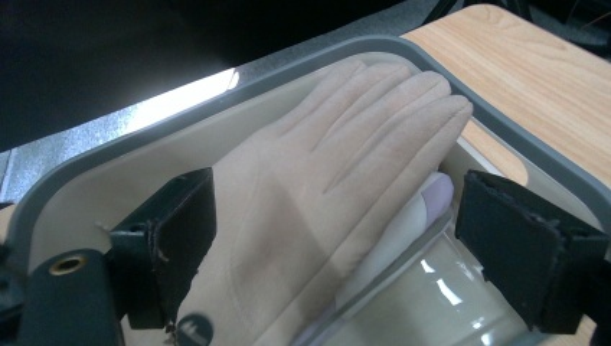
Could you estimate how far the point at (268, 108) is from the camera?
22.6 cm

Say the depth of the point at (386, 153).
15.0 cm

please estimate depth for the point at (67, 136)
123.6 cm

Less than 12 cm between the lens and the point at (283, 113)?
no

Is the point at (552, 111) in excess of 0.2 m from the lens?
yes

